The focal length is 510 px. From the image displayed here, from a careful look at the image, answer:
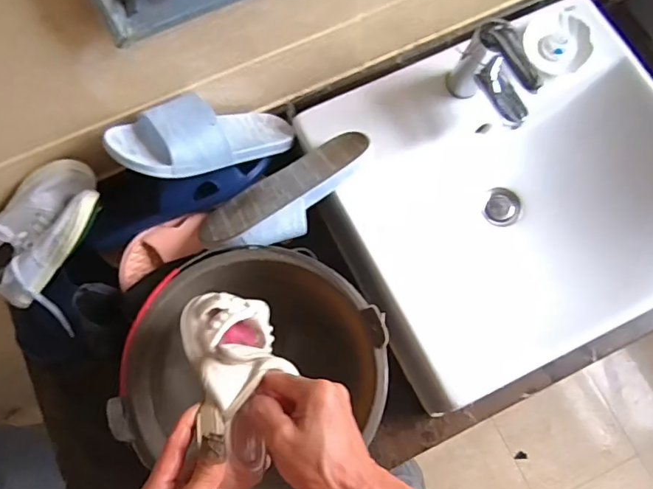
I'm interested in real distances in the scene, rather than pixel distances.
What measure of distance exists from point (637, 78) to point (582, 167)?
13.0cm

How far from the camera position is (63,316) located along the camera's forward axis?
0.705 metres

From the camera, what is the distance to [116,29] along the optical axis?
0.504m

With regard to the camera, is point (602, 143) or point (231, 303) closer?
point (231, 303)

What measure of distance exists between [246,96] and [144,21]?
21.6 centimetres

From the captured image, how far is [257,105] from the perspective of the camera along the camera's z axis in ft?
2.423

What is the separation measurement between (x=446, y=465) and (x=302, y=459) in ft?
3.481

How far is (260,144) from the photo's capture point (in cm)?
67.6

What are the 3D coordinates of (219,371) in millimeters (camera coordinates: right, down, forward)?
(-92, 110, 430)

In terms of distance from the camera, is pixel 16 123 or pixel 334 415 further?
pixel 16 123

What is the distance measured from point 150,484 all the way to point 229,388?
0.095m

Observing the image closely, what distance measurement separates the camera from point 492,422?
1292 mm

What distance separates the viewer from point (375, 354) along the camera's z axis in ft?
1.767

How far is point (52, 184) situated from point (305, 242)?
1.158 ft

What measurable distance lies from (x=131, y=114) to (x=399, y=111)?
348mm

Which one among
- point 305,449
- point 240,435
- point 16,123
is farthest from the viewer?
point 16,123

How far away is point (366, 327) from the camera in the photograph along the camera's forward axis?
1.816 feet

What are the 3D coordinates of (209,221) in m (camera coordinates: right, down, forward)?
(-0.150, -0.027, 0.665)

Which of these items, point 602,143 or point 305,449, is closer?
point 305,449

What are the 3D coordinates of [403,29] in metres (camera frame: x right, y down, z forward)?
(0.110, -0.301, 0.750)

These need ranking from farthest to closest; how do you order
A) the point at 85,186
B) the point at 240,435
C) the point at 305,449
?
1. the point at 85,186
2. the point at 240,435
3. the point at 305,449

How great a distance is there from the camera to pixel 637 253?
65.8cm

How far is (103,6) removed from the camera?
1.585 ft
